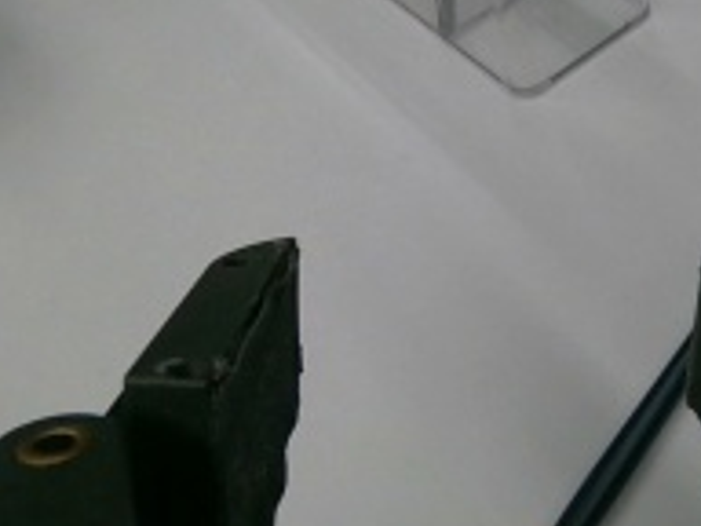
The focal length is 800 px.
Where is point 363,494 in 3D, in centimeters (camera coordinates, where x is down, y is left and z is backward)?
(5.8, -0.4, -20.1)

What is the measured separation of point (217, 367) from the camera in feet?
0.240

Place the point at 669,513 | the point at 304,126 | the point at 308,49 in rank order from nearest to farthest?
1. the point at 669,513
2. the point at 304,126
3. the point at 308,49

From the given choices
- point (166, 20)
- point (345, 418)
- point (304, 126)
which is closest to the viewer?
point (345, 418)

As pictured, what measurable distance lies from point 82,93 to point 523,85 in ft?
0.583

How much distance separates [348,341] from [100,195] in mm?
118

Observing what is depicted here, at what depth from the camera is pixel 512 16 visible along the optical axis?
0.230 m

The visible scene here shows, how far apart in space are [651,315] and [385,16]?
0.157 metres

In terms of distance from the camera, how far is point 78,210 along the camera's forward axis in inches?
11.32

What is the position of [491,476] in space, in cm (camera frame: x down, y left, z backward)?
(5.2, -3.5, -19.3)

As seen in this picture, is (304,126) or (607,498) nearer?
(607,498)

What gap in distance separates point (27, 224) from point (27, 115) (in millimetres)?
59

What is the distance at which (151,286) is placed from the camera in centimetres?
25.9

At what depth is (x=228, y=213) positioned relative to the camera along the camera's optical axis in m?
0.266

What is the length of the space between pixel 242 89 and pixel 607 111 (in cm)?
13.3

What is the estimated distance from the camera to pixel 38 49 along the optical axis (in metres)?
0.350

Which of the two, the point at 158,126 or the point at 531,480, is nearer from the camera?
the point at 531,480

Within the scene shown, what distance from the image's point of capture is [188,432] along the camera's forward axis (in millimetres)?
71

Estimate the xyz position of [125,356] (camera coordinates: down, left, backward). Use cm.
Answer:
(2.8, 6.7, -24.7)

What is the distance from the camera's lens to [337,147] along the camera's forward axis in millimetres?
268

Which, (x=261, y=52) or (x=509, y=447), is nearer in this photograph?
(x=509, y=447)

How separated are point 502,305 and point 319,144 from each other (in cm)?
9.1

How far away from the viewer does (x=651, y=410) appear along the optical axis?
0.187 meters
